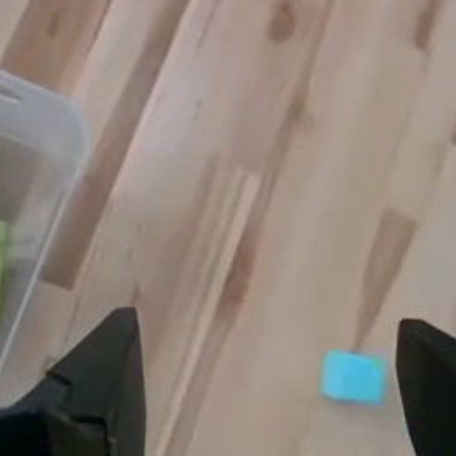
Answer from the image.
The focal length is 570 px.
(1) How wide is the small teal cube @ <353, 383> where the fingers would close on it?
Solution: Probably around 3.0 cm.
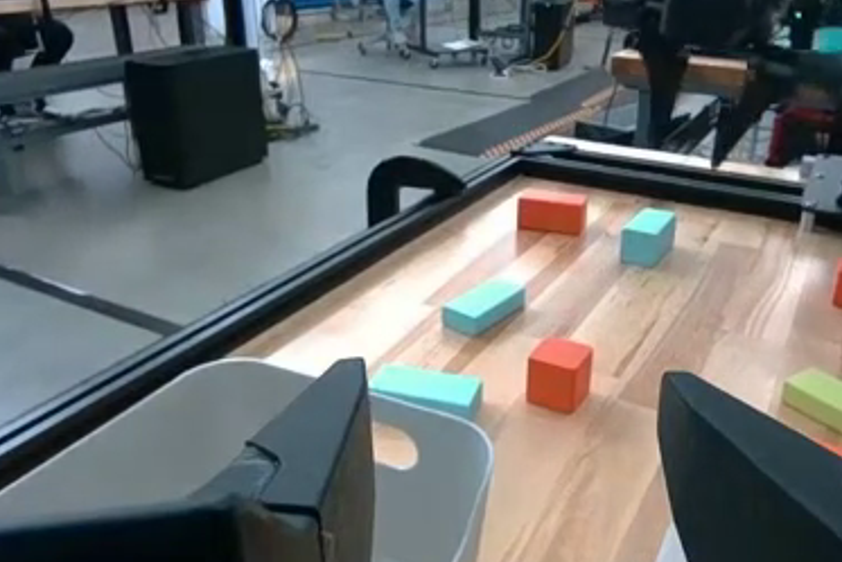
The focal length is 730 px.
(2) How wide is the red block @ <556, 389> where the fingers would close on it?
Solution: Probably around 3.6 cm.
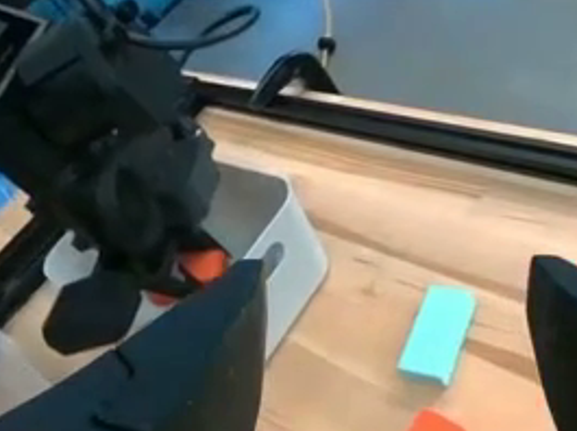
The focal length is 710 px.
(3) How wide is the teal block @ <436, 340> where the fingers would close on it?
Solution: Probably around 3.2 cm.
